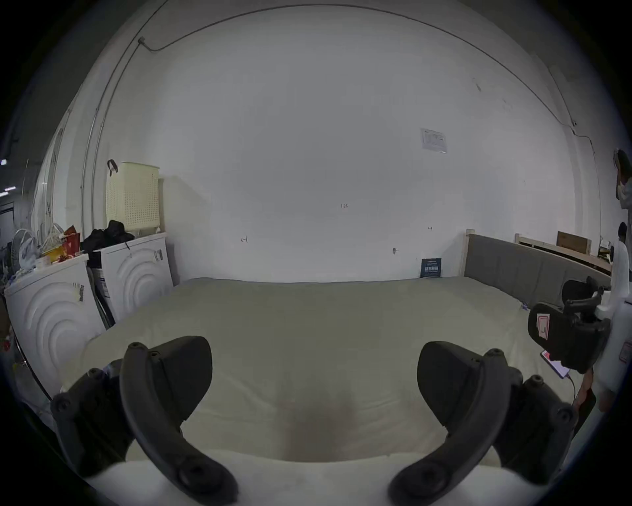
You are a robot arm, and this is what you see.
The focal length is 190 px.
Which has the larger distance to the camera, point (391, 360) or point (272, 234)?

point (272, 234)

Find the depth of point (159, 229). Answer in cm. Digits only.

103.5

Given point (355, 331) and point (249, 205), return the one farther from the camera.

point (249, 205)

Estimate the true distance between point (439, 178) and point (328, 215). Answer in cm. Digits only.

83.0

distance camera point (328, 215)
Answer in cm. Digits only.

111.1

